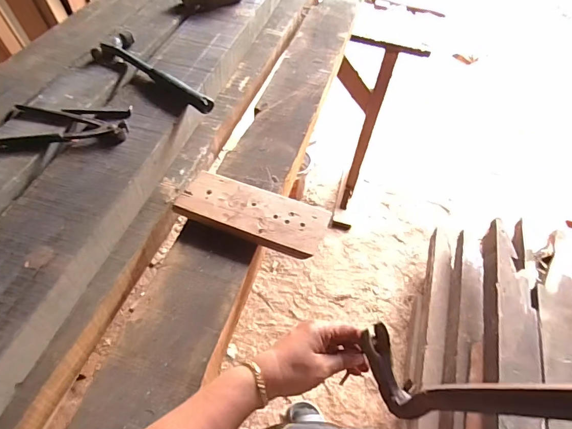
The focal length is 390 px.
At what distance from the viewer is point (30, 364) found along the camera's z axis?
1.583 feet

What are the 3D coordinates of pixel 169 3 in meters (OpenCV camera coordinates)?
(-0.293, -0.531, 0.969)

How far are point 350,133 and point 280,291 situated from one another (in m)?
0.751

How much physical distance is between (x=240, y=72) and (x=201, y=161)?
0.300 metres

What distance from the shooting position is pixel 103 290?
0.572 metres

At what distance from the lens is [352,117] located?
67.45 inches

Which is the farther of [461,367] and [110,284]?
[461,367]

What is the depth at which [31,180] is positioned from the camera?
0.592 m

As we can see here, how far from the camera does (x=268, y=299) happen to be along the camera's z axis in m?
1.436

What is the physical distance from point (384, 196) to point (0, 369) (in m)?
1.567

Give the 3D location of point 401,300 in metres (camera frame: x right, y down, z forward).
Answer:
(0.423, 0.317, 1.493)

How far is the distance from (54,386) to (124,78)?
572 mm

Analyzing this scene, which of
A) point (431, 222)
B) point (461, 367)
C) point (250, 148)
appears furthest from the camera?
point (431, 222)

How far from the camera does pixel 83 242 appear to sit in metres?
0.531

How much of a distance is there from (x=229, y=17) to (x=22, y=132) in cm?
55.5

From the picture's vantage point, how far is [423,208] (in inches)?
68.04

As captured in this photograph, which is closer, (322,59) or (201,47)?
(201,47)

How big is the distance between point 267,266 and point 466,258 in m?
0.694

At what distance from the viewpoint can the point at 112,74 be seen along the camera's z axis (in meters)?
0.767

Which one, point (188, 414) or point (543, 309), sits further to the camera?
point (543, 309)

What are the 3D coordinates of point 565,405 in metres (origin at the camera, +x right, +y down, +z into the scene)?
(0.218, 0.150, 0.327)

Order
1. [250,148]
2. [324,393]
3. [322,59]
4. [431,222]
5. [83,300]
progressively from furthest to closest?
[431,222]
[324,393]
[322,59]
[250,148]
[83,300]

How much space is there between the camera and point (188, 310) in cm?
56.3
